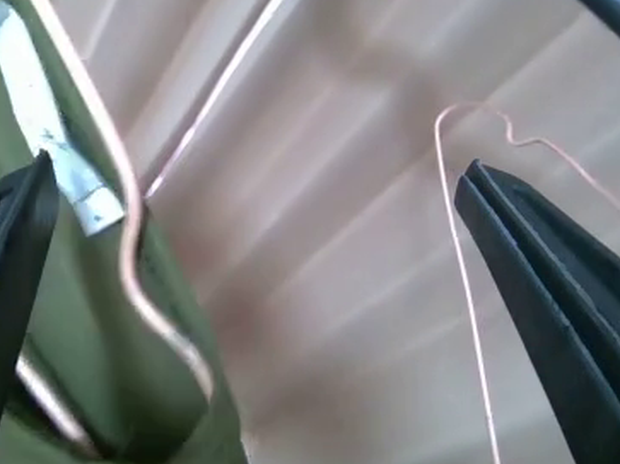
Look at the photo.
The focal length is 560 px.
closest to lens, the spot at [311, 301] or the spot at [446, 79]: The spot at [446, 79]
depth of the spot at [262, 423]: 1.12 m
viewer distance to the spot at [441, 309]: 0.77 m
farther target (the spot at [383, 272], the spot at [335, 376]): The spot at [335, 376]
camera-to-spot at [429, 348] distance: 0.82 m
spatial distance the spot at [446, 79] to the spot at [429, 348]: 0.39 m
